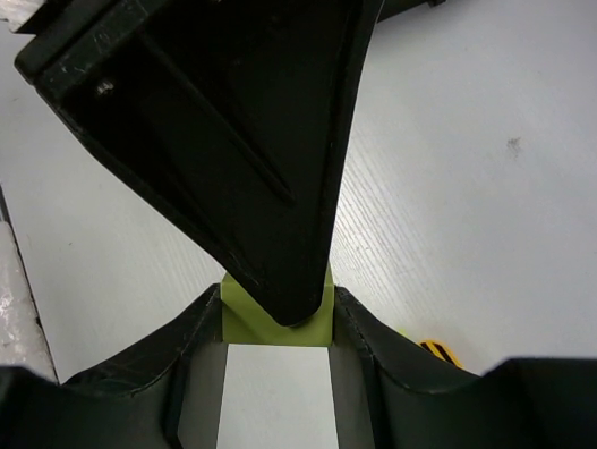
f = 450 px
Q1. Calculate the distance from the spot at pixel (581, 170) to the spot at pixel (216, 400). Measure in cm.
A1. 40.9 cm

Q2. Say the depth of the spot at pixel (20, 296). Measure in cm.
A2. 35.3 cm

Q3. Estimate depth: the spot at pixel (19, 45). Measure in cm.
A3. 43.9 cm

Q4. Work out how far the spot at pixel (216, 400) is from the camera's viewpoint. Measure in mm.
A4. 121 mm

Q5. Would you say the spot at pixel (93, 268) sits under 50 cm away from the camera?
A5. yes

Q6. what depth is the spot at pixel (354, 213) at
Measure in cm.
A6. 38.7 cm

